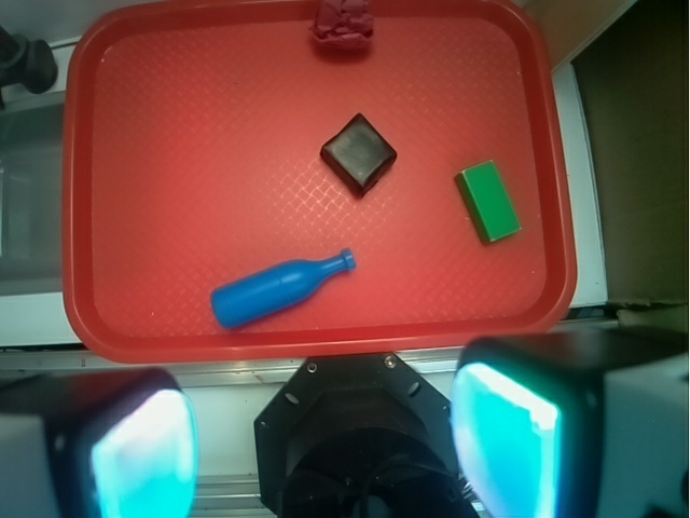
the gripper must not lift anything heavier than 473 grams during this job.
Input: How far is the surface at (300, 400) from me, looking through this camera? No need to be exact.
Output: about 10 inches
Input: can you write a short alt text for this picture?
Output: a red tray seen from above with a few small objects spread out on it.
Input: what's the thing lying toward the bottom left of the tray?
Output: a blue toy bottle
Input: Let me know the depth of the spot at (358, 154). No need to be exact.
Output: about 11 inches
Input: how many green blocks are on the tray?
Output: there's one green block.
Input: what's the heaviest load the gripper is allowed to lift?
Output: it can lift up to 473 grams.
